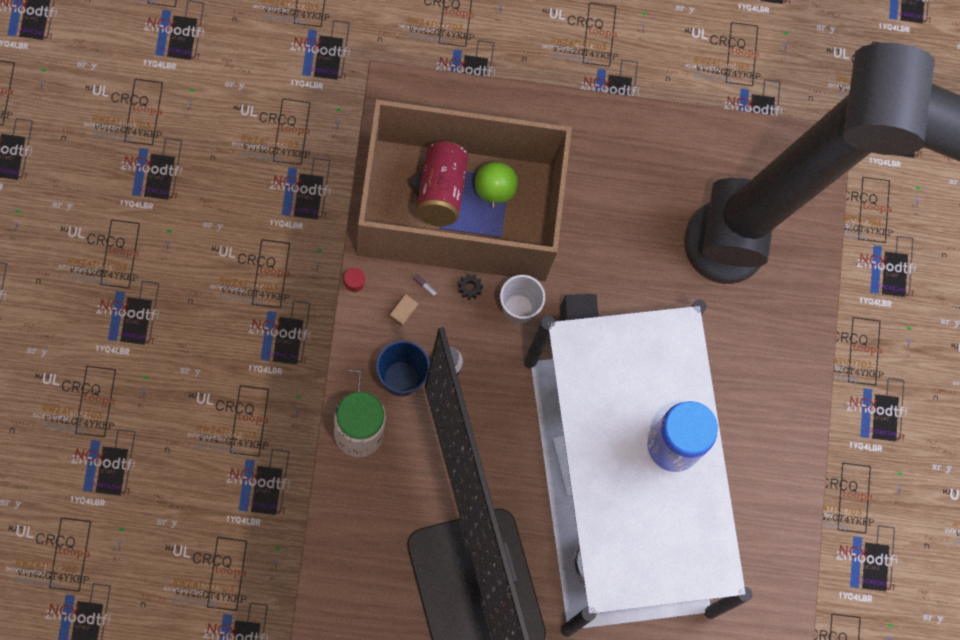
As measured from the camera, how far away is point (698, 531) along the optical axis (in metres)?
2.813

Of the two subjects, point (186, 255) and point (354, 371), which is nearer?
point (354, 371)

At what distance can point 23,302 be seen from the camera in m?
3.876

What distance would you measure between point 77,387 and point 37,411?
0.288ft

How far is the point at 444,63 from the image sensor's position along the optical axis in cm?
405.9

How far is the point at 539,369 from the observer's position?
311.5 cm

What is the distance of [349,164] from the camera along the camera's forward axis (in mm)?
3993

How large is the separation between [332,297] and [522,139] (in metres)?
0.928

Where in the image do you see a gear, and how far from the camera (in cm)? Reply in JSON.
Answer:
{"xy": [470, 281], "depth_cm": 313.3}

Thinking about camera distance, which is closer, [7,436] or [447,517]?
[447,517]

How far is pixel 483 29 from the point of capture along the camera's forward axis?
13.397ft

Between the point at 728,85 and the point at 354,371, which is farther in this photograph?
the point at 728,85

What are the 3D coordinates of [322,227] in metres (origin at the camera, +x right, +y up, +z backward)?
(-0.312, 0.183, -3.957)

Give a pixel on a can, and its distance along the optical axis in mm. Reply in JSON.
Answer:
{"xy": [442, 184], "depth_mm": 3050}

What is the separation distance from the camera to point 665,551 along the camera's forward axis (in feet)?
9.196

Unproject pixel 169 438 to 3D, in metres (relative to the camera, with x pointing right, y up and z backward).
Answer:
(-0.596, -0.227, -3.834)

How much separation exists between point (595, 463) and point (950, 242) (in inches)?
59.08

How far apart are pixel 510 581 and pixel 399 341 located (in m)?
0.568

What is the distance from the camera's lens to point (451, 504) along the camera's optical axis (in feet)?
10.039
